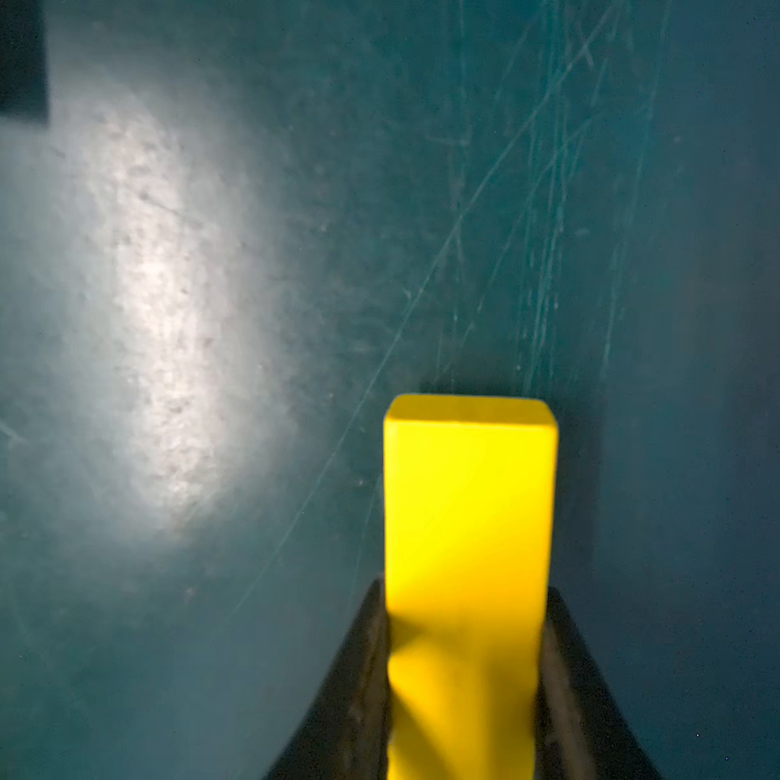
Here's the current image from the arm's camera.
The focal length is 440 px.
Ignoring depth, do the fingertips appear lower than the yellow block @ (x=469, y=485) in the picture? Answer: yes
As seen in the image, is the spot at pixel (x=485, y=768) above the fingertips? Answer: no
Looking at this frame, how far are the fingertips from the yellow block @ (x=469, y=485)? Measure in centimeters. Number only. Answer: 3.8
